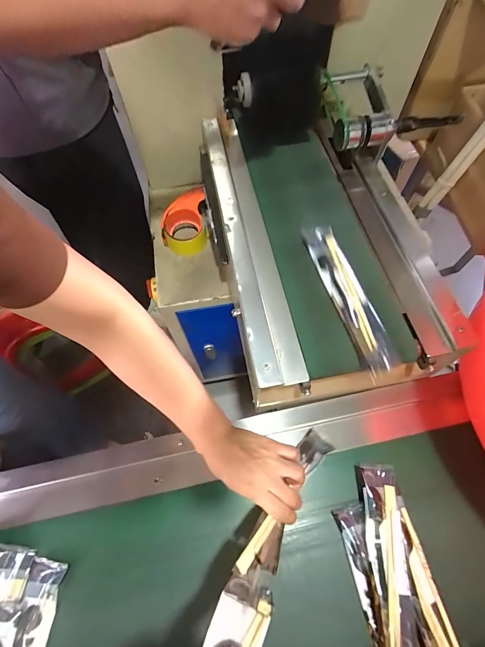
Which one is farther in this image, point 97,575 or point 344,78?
point 344,78

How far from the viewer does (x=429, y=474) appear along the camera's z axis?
0.475m

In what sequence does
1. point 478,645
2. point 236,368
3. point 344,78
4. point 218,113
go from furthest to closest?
point 236,368 → point 218,113 → point 344,78 → point 478,645

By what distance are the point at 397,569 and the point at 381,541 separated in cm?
3.3

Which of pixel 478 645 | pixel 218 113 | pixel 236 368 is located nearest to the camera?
pixel 478 645

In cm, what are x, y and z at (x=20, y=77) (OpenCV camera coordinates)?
(-32.5, -35.9, 46.4)

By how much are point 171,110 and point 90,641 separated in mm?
752

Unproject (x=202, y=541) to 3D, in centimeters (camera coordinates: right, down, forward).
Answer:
(-5.6, 30.6, 44.7)

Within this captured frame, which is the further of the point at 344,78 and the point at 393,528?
the point at 344,78

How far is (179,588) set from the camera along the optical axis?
42.0 centimetres

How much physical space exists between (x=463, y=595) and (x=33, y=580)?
561mm

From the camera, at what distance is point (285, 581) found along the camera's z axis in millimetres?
417

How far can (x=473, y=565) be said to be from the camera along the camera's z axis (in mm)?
420

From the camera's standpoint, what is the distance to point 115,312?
0.317m

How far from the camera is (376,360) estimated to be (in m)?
0.409

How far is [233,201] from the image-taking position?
0.530m

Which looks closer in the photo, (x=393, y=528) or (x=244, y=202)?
(x=393, y=528)

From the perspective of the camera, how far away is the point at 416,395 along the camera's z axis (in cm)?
51.6

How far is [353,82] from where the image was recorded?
59.7 cm

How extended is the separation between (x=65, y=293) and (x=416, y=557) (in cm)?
53.2

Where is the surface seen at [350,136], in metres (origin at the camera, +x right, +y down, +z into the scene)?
(0.183, -0.317, 0.537)

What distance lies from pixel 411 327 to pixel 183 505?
42.1cm

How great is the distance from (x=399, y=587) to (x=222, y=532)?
9.18 inches
